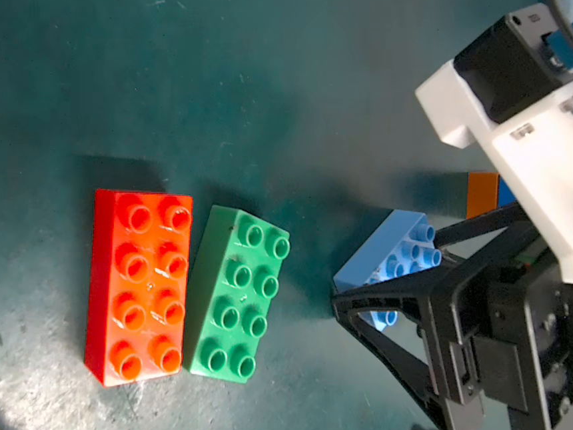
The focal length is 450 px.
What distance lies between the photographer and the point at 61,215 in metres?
0.146

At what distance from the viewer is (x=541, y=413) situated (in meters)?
0.182

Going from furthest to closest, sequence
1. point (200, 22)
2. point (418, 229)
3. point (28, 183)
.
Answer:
point (418, 229) > point (200, 22) > point (28, 183)

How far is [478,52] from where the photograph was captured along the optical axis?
18.5 cm

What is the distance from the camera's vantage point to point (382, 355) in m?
0.232

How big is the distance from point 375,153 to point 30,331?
7.75 inches

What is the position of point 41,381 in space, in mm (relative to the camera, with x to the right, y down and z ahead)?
(-87, 56, 146)

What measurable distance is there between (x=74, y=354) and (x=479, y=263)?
0.535ft

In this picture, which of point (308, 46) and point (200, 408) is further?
point (308, 46)

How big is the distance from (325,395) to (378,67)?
0.559ft

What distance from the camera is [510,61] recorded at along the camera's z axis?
0.597ft

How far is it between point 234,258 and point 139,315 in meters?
0.045

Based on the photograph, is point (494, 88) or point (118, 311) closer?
point (118, 311)

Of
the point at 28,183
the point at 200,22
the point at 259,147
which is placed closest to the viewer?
the point at 28,183

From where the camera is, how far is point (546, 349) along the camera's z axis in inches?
7.25

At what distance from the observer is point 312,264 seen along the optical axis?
9.40 inches

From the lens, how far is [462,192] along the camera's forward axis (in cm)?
33.7

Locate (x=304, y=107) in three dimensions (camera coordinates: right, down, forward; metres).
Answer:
(0.007, -0.049, 0.225)

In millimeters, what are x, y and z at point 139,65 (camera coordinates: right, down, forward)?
(-56, -53, 161)

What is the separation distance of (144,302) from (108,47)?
8.7cm

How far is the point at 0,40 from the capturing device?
12.6 cm

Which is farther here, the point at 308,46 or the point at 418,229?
the point at 418,229

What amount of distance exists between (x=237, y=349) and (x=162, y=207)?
0.066 meters
